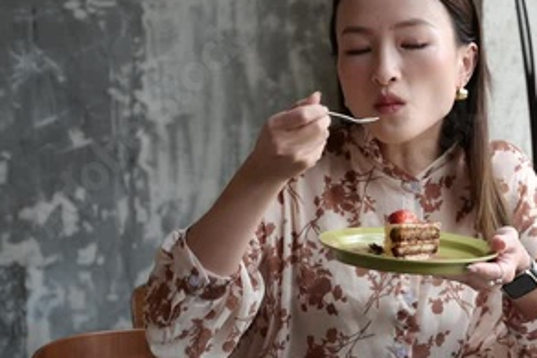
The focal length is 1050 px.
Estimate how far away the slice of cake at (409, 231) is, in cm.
139.5
